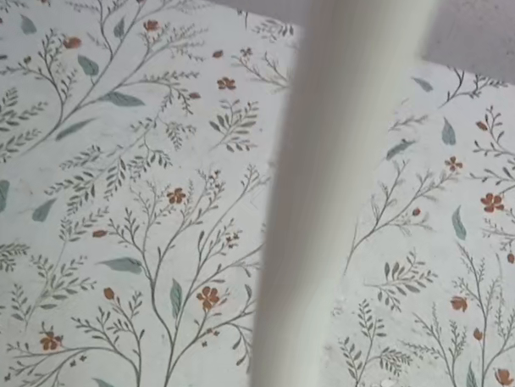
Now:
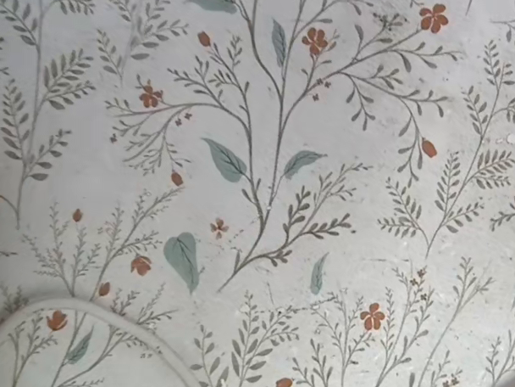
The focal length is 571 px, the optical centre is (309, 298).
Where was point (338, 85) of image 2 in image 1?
[226, 334]
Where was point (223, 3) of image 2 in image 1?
[130, 265]
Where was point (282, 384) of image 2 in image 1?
out of view
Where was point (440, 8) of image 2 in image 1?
hidden
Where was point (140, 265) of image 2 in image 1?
out of view
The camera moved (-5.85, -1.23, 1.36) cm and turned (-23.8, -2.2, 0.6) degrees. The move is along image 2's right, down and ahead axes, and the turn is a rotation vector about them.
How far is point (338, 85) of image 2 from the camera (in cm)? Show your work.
Match in image 1: (226, 334)
Lens distortion: small, but non-square pixels can throw off triangulation
Estimated depth ≈ 34.5 cm
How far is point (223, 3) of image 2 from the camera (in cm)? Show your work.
Match in image 1: (130, 265)
Lens distortion: small, but non-square pixels can throw off triangulation
Estimated depth ≈ 35.0 cm
